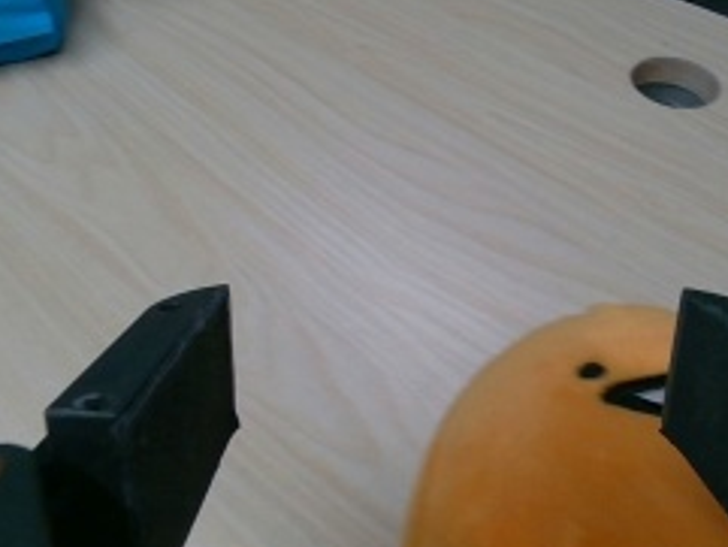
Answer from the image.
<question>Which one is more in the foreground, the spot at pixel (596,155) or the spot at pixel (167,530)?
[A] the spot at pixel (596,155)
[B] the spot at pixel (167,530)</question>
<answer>[B]</answer>
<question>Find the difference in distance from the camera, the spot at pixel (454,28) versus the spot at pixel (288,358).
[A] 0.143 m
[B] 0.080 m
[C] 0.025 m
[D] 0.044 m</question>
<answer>[A]</answer>
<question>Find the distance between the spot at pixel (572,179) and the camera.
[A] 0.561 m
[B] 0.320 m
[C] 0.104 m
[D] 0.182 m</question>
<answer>[B]</answer>
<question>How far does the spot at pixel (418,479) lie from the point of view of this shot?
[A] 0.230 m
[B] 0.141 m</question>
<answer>[A]</answer>
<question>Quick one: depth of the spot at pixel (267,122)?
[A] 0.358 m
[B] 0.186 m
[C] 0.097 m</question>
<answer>[A]</answer>
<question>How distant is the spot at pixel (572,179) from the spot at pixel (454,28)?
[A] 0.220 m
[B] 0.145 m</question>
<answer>[B]</answer>
